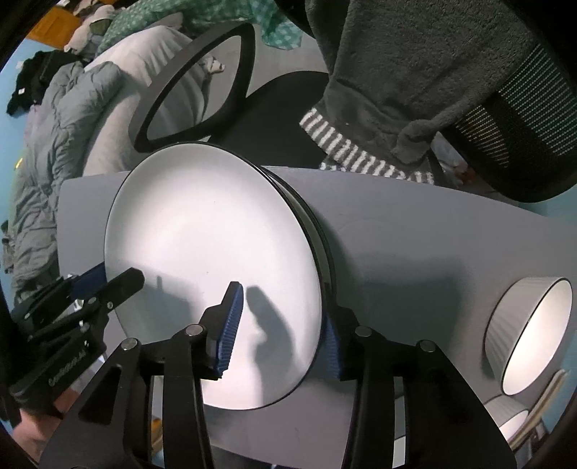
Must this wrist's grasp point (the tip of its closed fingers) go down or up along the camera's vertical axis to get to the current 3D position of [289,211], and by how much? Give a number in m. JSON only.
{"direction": "up", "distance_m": 0.047}

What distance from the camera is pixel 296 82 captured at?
1.098 ft

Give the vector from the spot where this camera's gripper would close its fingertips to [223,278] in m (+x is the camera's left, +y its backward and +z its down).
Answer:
(0.038, -0.013, -0.008)

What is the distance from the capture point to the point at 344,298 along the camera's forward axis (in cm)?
14.7

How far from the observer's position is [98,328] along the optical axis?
0.085 metres

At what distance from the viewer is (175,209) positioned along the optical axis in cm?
14.1

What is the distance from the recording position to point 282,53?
75.4cm

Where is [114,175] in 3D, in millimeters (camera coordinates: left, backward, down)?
(187, -194, -67)

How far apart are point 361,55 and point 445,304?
0.301 m

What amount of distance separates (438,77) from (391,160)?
0.155 m

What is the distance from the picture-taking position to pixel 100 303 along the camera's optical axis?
0.096 meters

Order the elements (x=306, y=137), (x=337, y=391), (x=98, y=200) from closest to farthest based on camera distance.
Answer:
(x=337, y=391), (x=98, y=200), (x=306, y=137)

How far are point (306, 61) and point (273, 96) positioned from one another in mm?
643

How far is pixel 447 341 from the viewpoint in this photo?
129 mm

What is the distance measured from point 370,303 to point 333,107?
0.304 m

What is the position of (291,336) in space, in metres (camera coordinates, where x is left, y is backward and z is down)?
(-0.006, -0.116, 0.057)

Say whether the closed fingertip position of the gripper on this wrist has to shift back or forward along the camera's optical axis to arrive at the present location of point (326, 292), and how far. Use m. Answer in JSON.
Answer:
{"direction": "back", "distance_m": 0.026}

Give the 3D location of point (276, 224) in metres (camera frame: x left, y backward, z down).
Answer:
(0.002, -0.115, -0.005)

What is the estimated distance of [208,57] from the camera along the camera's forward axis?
0.773 m

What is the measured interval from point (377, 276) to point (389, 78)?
0.835 feet

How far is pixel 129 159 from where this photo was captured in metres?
0.563

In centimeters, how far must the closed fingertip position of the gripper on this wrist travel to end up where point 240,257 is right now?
3.4

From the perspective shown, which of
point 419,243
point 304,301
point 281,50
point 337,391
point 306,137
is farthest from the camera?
point 281,50

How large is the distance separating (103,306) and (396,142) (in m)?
0.382

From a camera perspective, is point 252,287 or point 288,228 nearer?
point 288,228

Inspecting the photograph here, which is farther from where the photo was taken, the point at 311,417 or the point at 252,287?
the point at 311,417
